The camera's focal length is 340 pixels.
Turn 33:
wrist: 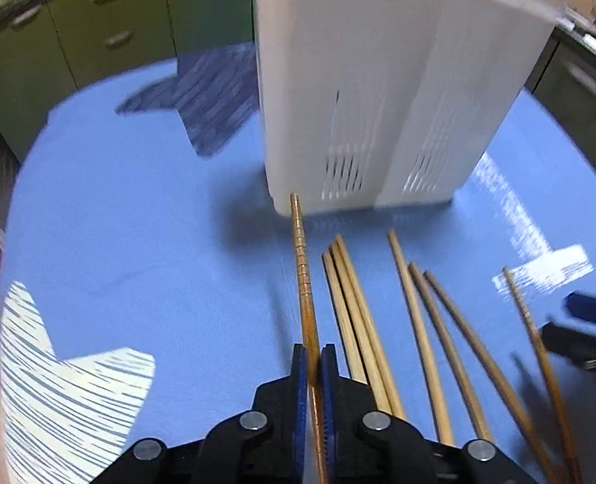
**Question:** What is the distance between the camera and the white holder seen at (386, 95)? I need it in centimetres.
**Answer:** 14

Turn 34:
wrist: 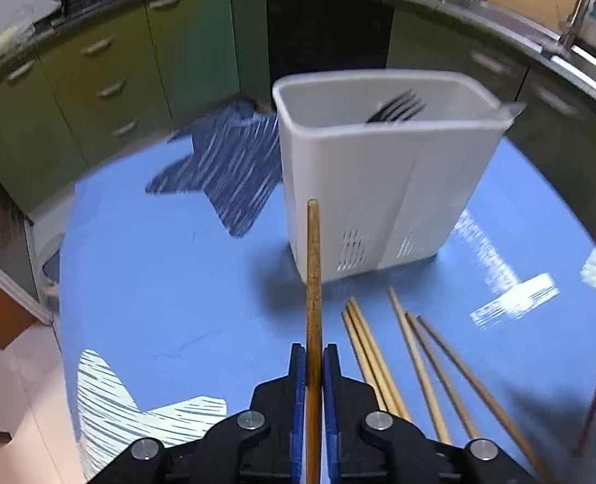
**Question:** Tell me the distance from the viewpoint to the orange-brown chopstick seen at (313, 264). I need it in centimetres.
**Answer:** 12

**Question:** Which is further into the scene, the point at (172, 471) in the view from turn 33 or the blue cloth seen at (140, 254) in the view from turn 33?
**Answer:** blue cloth seen at (140, 254) in the view from turn 33

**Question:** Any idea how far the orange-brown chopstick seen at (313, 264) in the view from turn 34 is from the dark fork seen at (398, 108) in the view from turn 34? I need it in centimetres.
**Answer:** 15

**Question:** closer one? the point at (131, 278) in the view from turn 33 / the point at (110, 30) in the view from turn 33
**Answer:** point at (131, 278) in the view from turn 33

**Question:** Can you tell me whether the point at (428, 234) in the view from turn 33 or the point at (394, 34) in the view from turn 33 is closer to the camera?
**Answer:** point at (394, 34) in the view from turn 33

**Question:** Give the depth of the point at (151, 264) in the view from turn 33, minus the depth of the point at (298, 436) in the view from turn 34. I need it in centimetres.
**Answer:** 12

